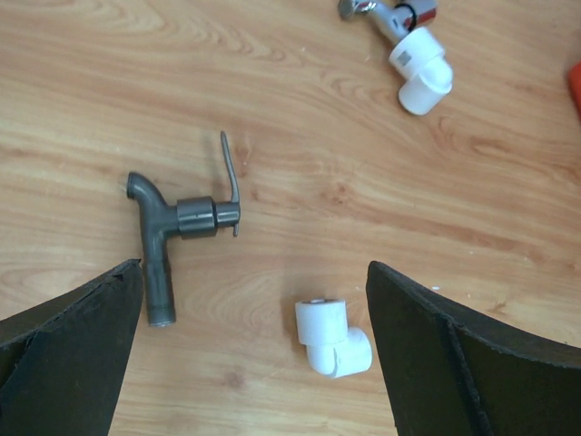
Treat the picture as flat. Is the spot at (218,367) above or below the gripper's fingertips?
below
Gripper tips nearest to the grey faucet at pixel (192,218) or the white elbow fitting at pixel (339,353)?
grey faucet
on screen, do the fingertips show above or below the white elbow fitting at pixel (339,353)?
above
